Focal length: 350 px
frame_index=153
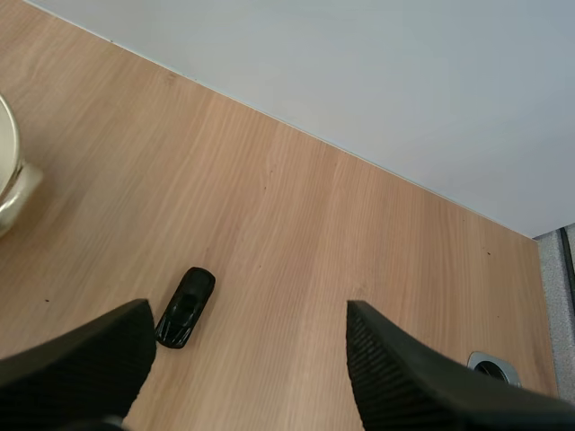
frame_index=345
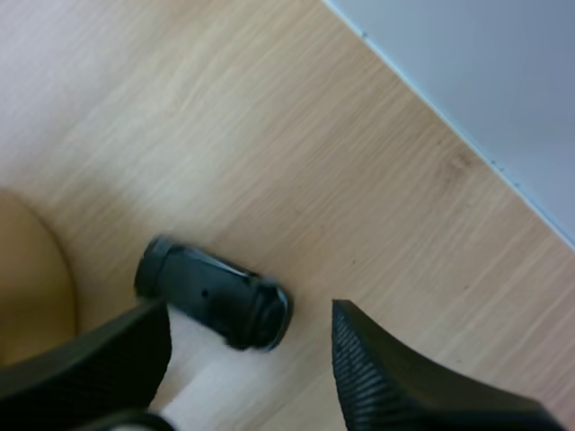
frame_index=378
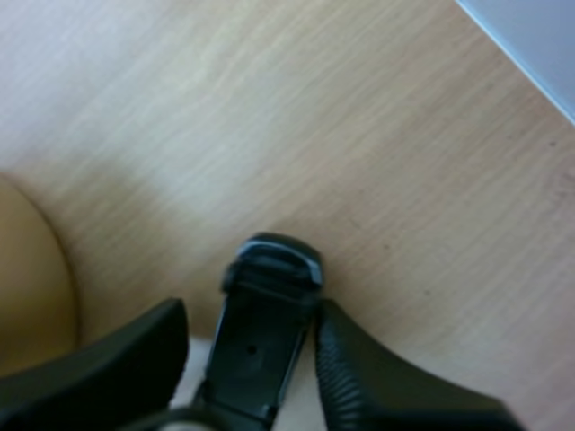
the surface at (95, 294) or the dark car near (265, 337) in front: dark car near (265, 337)
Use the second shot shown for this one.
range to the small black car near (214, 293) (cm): 14.9
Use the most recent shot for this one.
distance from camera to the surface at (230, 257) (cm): 12.7
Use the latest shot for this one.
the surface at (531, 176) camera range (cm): 11.3
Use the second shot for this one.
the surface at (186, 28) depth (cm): 16.6
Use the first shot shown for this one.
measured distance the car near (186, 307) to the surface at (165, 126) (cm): 19.4
